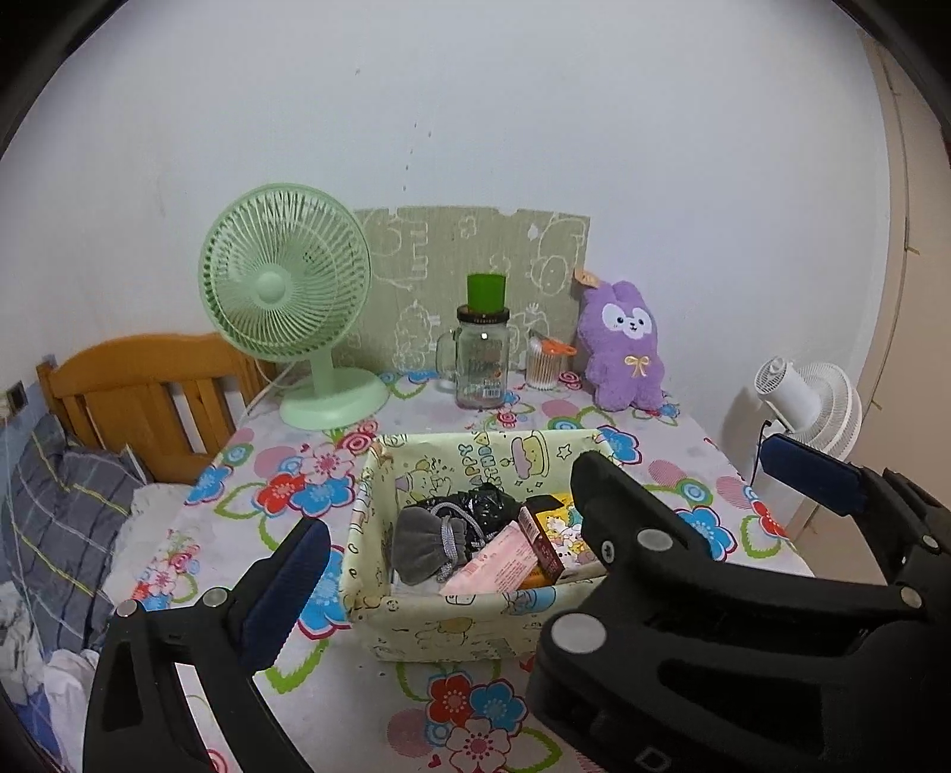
If this shot were displayed mirrored, like a selfie preview, is the purple plush rabbit on the right or left of the green fan? Answer: left
Which edge should a side-to-side scan start from, left or right, if the grey pouch is meant to come ahead of the purple plush rabbit? Answer: left
A mislabeled point sits on the pink packet at [500, 567] although it was supposed to mark the green fan. Is the mistake an offset to the right or left? Answer: right
If only a small saucer is free to put one down on, which would fit on it less easily, the purple plush rabbit or the grey pouch? Answer: the purple plush rabbit
Should I tell someone to clear more table space for the purple plush rabbit than for the grey pouch? Answer: yes
